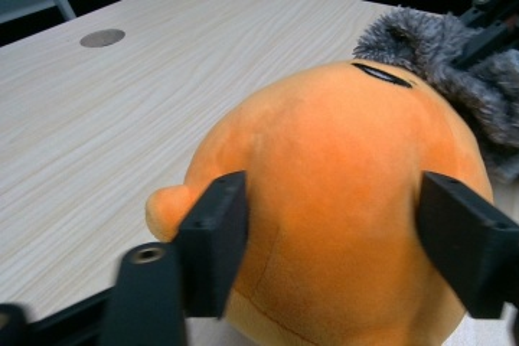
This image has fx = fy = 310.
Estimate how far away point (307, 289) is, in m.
0.085
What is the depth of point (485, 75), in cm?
15.1
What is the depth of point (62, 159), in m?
0.230
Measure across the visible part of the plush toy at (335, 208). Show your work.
Physical size ≈ 9.8 cm
Endpoints: (234, 108), (454, 327)
Size in pixels = √((454 - 234)² + (327 - 108)²) = 310 px
